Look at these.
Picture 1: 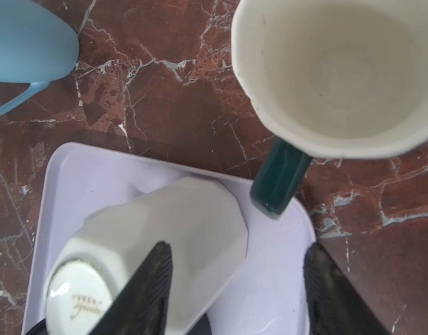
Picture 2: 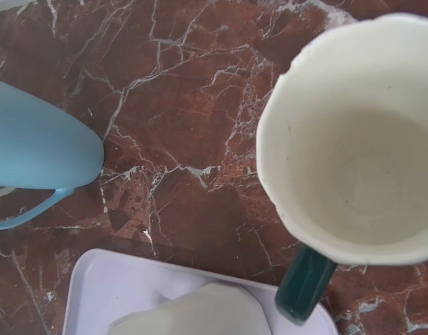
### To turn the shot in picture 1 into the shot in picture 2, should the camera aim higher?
Yes

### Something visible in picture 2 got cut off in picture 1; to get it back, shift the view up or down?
Up

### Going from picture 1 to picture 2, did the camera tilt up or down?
Up

